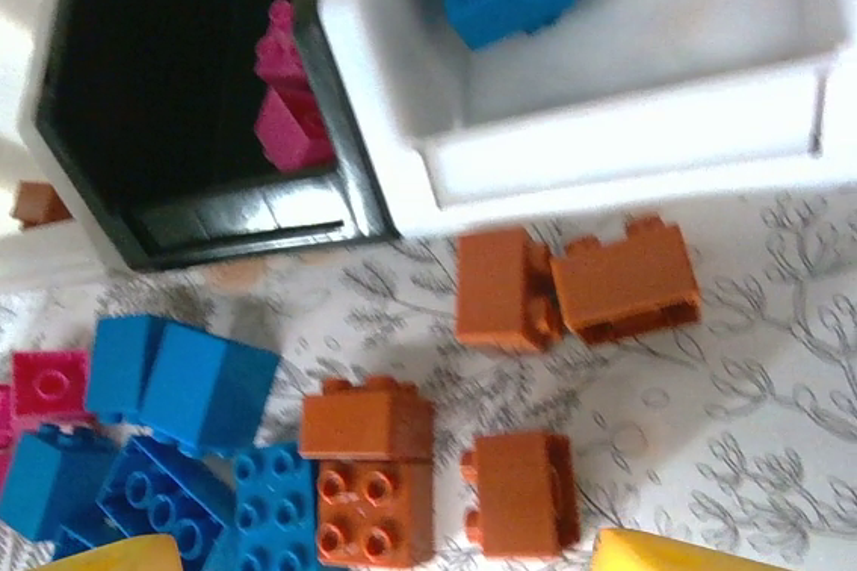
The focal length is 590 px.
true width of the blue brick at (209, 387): 1.7 inches.
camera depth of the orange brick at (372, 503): 7.0 inches.
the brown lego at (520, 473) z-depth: 5.8 inches.
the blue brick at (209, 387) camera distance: 8.1 inches.
